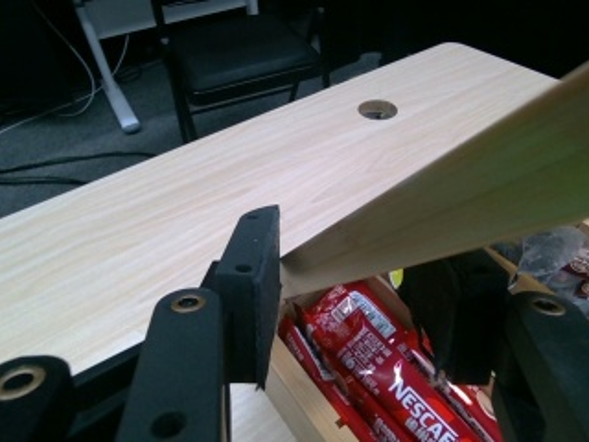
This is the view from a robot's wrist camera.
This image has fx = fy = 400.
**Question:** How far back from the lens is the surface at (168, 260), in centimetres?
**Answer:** About 35 cm

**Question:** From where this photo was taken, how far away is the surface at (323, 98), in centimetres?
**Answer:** About 53 cm

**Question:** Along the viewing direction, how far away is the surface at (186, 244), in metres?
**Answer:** About 0.36 m

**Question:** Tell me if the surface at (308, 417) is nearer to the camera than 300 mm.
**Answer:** Yes

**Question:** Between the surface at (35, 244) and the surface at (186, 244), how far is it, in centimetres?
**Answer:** About 14 cm

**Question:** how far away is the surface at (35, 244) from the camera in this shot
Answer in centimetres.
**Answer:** About 37 cm

